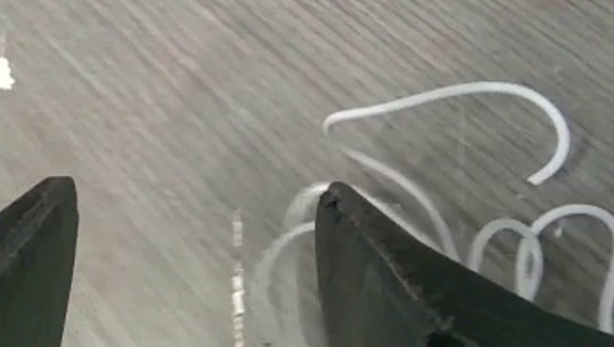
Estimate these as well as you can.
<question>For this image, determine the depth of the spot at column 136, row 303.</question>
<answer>It's roughly 204 mm from the lens.</answer>
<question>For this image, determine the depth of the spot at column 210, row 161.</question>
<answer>It's roughly 196 mm from the lens.</answer>
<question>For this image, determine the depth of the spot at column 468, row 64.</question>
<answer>It's roughly 168 mm from the lens.</answer>
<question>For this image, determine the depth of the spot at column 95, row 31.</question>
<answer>It's roughly 215 mm from the lens.</answer>
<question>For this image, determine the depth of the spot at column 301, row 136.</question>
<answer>It's roughly 185 mm from the lens.</answer>
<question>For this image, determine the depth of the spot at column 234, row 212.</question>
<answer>It's roughly 192 mm from the lens.</answer>
